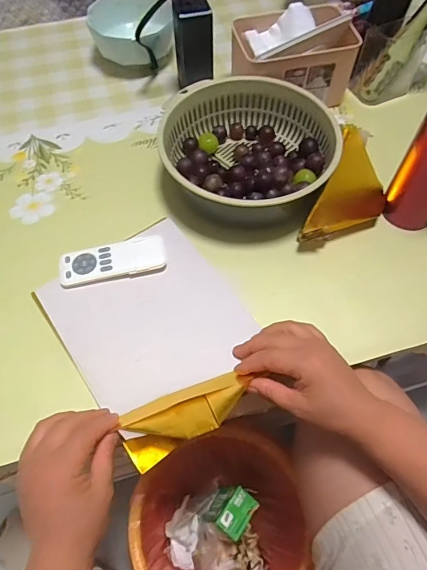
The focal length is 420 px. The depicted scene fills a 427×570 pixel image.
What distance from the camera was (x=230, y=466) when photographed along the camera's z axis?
67.6 centimetres

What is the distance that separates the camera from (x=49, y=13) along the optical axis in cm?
115.1

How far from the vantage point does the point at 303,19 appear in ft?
2.044

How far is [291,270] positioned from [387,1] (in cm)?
39.8

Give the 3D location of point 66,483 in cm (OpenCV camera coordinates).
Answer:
(-11.6, 15.6, 33.3)

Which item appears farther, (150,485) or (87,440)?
(150,485)

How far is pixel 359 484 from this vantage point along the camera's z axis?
0.424 m

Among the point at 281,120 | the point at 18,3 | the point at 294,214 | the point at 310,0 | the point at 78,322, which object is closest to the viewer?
the point at 78,322

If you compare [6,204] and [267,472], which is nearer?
[6,204]

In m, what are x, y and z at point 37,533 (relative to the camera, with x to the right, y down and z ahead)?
(-0.137, 0.194, 0.330)

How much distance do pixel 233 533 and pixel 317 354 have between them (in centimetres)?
36.4

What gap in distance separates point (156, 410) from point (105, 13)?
2.094 ft

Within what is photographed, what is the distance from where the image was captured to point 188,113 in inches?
23.20

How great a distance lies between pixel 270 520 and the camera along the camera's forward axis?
0.658 m

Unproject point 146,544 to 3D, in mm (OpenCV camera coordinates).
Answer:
(-95, 366, 597)

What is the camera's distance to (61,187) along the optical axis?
0.592m

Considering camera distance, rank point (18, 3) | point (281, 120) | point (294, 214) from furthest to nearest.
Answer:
point (18, 3)
point (281, 120)
point (294, 214)

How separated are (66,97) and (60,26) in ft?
0.699

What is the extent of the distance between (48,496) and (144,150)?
47.2 cm

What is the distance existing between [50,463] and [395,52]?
683 millimetres

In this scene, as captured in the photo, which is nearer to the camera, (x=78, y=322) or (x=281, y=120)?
(x=78, y=322)

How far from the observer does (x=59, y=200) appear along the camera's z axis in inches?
22.78

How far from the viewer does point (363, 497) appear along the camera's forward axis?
1.355ft
